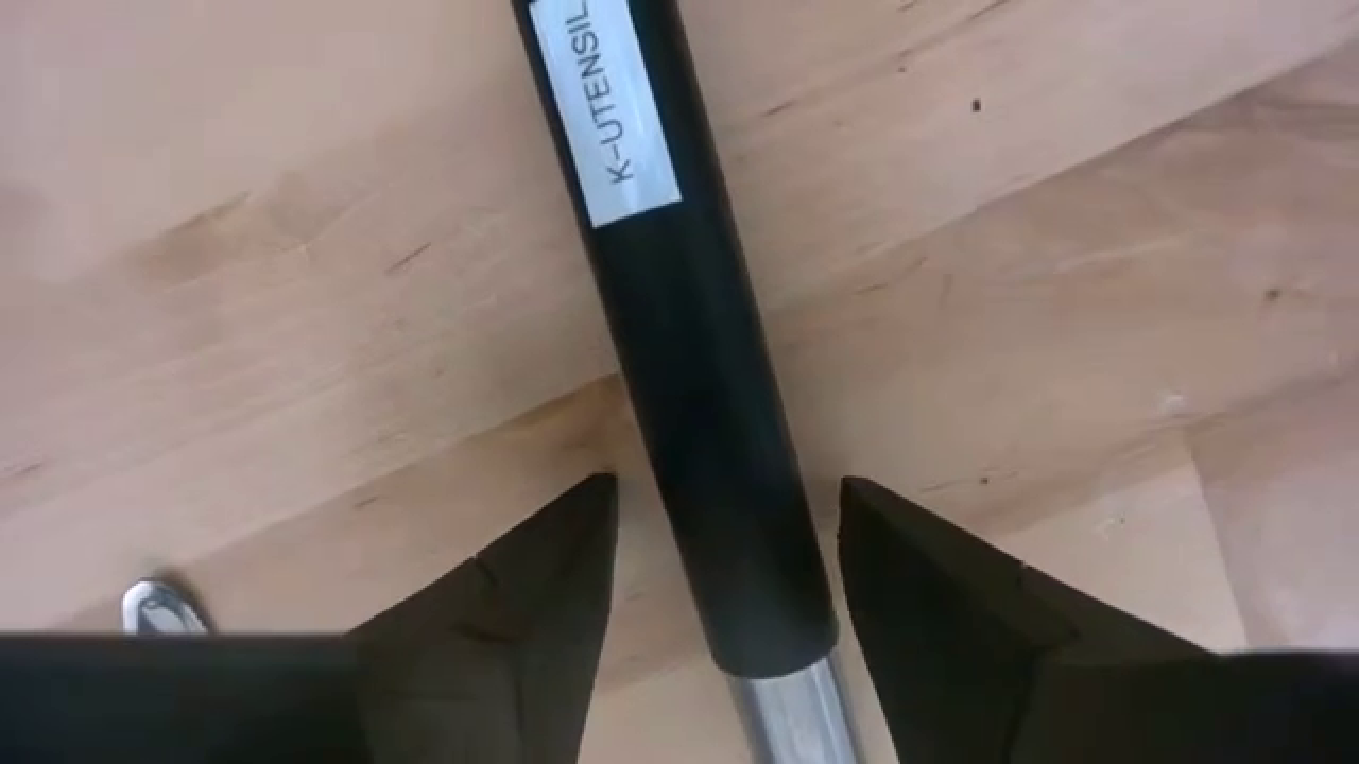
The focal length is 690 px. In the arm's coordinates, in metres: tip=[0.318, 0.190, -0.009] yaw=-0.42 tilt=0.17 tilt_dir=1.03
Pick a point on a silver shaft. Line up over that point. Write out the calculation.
Silver shaft: at (795, 714)
Spot straight below the gripper: (740, 503)
Error right in the picture ≈ 0.007 m
Error up in the picture ≈ -0.026 m
Picture right, in the arm's axes = (cos(yaw), sin(yaw)) = (cos(-0.42), sin(-0.42)) = (0.913, -0.408)
Picture up, in the arm's axes = (-sin(yaw), cos(yaw)) = (0.408, 0.913)
Move = error right * picture right + error up * picture up = 0.007 * (0.913, -0.408) + (-0.026) * (0.408, 0.913) = (-0.004, -0.027) m
Goal = tip + move = (0.318, 0.190) + (-0.004, -0.027) = (0.314, 0.163) m
Length of the move = sqrt((-0.004)^2 + (-0.027)^2) = 0.027 m
Lined up before moving (within 0.02 m)? 0.027 >= 0.02, so no
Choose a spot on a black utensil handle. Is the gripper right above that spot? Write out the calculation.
Black utensil handle: at (606, 45)
Spot straight below the gripper: (740, 503)
Error right in the picture ≈ -0.019 m
Error up in the picture ≈ 0.063 m
Picture right, in the arm's axes = (cos(yaw), sin(yaw)) = (cos(-0.42), sin(-0.42)) = (0.913, -0.408)
Picture up, in the arm's axes = (-sin(yaw), cos(yaw)) = (0.408, 0.913)
Move = error right * picture right + error up * picture up = -0.019 * (0.913, -0.408) + 0.063 * (0.408, 0.913) = (0.008, 0.065) m
Goal = tip + move = (0.318, 0.190) + (0.008, 0.065) = (0.326, 0.255) m
Length of the move = sqrt(0.008^2 + 0.065^2) = 0.065 m
Lined up (within 0.02 m)? 0.065 >= 0.02, so no
